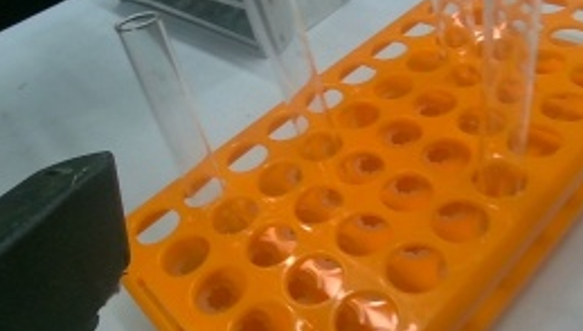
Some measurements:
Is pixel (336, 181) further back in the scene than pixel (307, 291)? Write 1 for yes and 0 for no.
1
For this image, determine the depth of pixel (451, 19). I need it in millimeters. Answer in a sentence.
That's 196 mm.
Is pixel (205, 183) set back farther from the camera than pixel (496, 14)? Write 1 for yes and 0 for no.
1
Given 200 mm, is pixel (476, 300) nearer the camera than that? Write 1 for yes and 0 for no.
1
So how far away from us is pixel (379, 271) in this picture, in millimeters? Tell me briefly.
About 149 mm.
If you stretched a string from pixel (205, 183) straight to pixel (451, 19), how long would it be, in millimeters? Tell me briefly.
Just about 121 mm.
